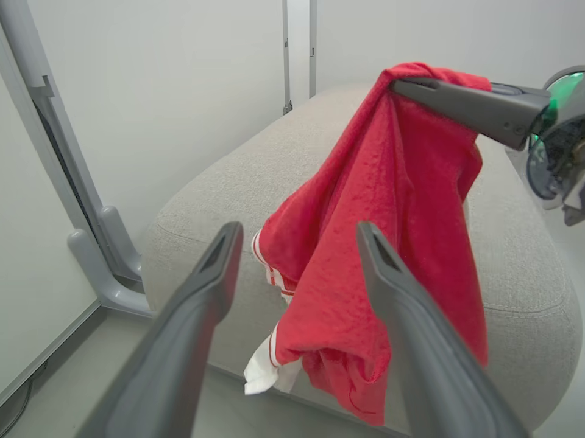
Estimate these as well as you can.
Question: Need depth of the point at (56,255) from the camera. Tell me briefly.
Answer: Close to 54.1 cm.

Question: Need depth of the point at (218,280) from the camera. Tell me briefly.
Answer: Close to 8.3 cm.

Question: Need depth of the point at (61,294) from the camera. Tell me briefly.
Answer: Close to 56.2 cm.

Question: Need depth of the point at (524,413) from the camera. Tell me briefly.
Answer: Close to 28.3 cm.

